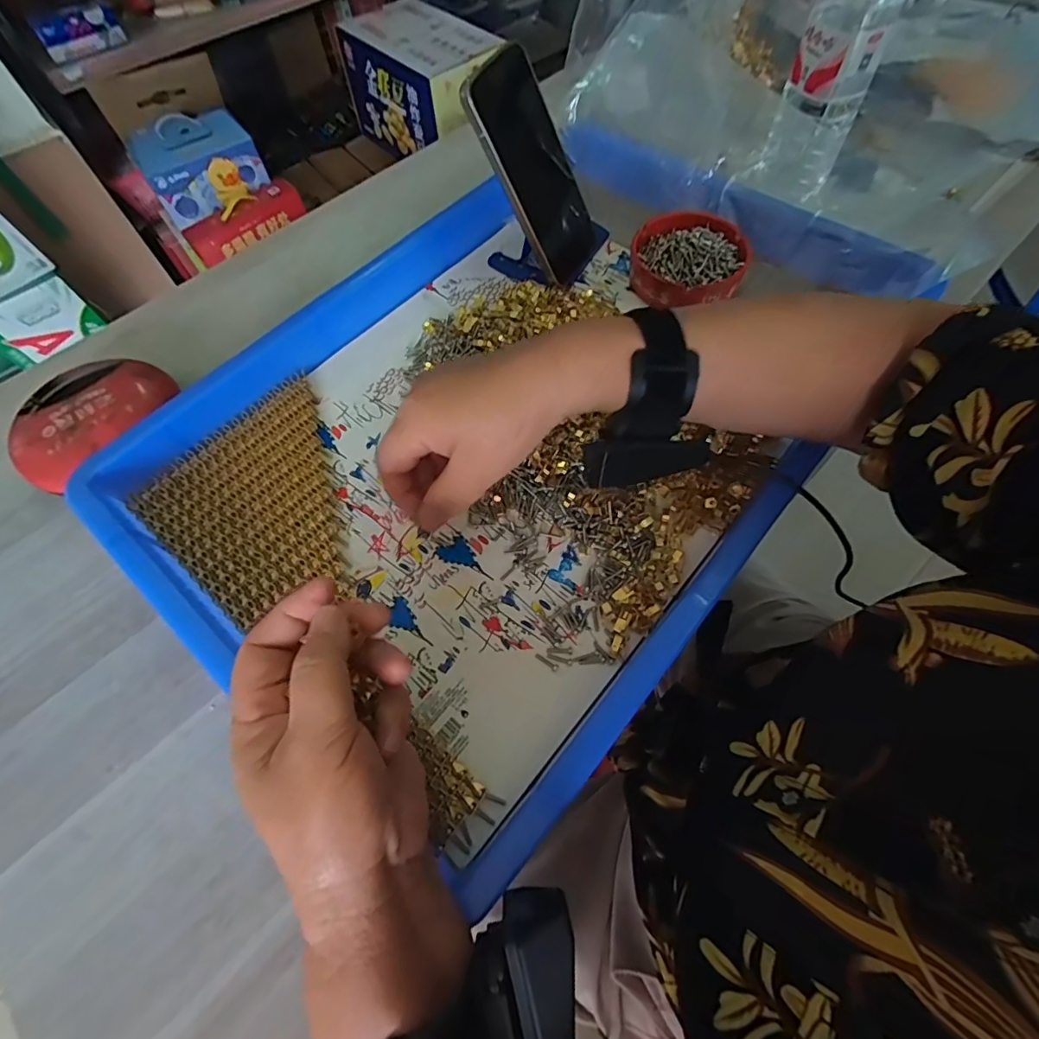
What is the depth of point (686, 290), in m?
0.42
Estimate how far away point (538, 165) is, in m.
0.40
